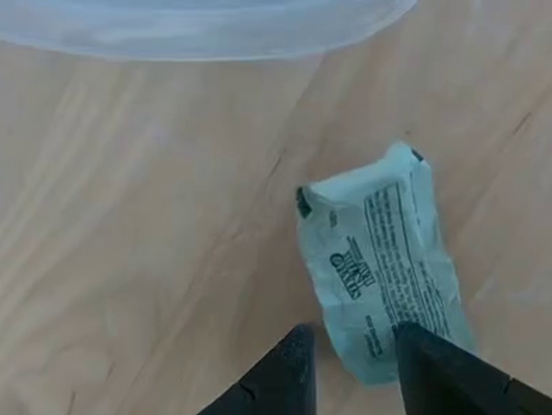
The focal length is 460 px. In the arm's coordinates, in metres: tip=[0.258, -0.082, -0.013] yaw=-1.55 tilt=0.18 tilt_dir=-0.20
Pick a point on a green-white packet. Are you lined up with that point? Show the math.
Green-white packet: pixel (378, 260)
Spot straight below the gripper: (353, 337)
Offset right in the image ≈ 0.003 m
Offset up in the image ≈ 0.020 m
Image right, in the arm's axes = (cos(yaw), sin(yaw)) = (cos(-1.55), sin(-1.55)) = (0.021, -1.000)
Image up, in the arm's axes = (-sin(yaw), cos(yaw)) = (1.000, 0.021)
Move = offset right × image right + offset up × image up = 0.003 × (0.021, -1.000) + 0.020 × (1.000, 0.021) = (0.020, -0.003) m
New position = tip + move = (0.258, -0.082) + (0.020, -0.003) = (0.278, -0.085) m
Distance to move = √(0.020² + (-0.003)²) = 0.02022 m
Lined up (within 0.02 m)? 0.02022 ≥ 0.02, so no
